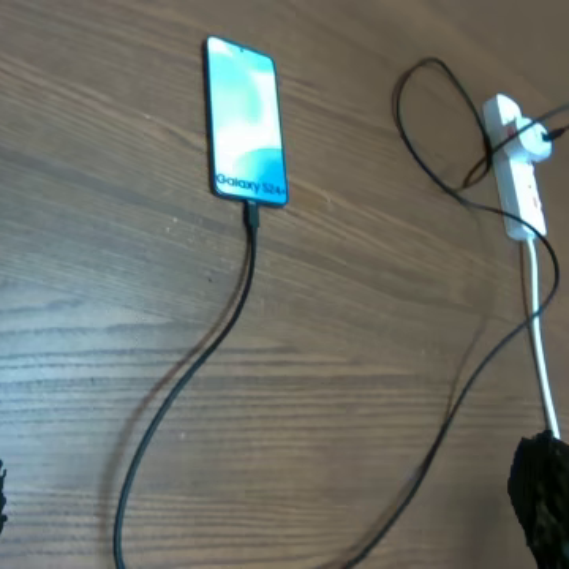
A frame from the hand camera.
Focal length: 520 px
Given the gripper's current pointing direction, how far ahead of the fingertips is the phone?
Answer:
41.5 centimetres.
Please report the up or down distance, in the wrist camera image, between the gripper's pointing line and the phone.
Answer:
1.4 centimetres up.
